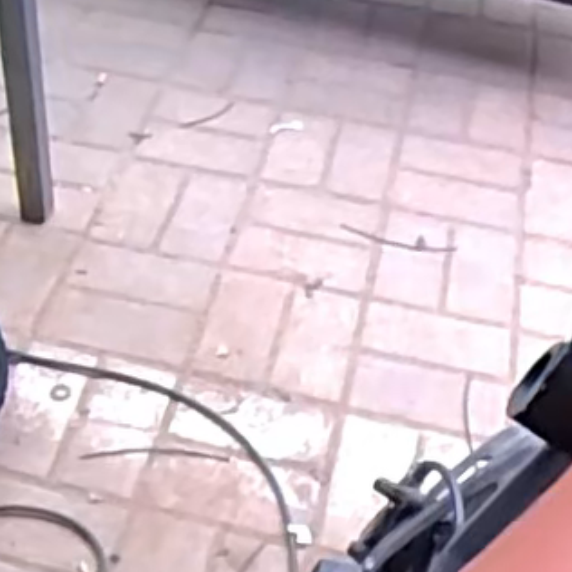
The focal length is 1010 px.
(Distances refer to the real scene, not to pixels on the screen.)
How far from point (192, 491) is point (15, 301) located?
36.2 cm

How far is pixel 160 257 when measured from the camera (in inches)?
53.44

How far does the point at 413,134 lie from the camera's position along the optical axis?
1.621m

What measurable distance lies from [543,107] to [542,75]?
12.3 cm

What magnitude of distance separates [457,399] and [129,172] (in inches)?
22.88

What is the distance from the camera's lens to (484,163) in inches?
62.22

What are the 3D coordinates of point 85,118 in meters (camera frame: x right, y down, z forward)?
(-0.308, -0.257, 1.543)

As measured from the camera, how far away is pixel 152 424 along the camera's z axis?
3.778 ft

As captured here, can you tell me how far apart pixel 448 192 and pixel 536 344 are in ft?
1.011

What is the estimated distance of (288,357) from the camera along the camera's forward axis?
1.251 meters

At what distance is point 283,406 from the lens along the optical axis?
3.902ft

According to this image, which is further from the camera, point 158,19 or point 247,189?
point 158,19

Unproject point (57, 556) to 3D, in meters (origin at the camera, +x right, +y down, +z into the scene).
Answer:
(-0.236, 0.279, 1.021)

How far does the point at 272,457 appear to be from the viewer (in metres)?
1.141

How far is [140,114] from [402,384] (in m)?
0.636

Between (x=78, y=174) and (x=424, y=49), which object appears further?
(x=424, y=49)

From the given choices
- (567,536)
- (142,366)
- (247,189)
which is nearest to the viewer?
(567,536)

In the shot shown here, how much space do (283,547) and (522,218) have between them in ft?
2.215

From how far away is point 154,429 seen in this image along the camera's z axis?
114.5cm

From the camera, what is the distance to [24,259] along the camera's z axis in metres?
1.313

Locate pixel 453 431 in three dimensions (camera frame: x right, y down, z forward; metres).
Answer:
(0.198, 0.173, 1.201)

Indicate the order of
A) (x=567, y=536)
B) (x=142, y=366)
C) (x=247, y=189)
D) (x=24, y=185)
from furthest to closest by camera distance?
(x=247, y=189), (x=24, y=185), (x=142, y=366), (x=567, y=536)

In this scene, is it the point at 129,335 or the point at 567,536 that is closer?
the point at 567,536
